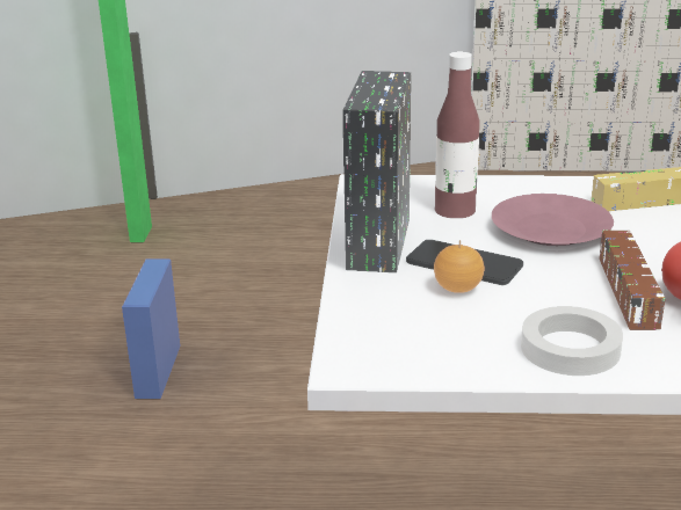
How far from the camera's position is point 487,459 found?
2.42 meters

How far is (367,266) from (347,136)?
17.8 cm

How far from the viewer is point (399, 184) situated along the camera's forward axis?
50.57 inches

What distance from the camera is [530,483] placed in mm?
2331

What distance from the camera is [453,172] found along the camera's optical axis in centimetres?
142.9

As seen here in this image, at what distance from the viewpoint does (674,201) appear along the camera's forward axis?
4.872ft

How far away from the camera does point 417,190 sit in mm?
1554

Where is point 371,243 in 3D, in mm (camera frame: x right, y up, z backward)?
(40, 14, -1299)

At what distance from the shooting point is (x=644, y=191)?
57.80 inches

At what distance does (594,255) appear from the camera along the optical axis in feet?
4.42

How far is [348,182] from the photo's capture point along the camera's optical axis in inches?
49.85

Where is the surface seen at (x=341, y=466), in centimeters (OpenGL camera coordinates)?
(0.3, -50.2, -240.6)

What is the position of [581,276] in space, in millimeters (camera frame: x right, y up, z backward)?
(309, -27, -1295)

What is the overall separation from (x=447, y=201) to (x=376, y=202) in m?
0.21
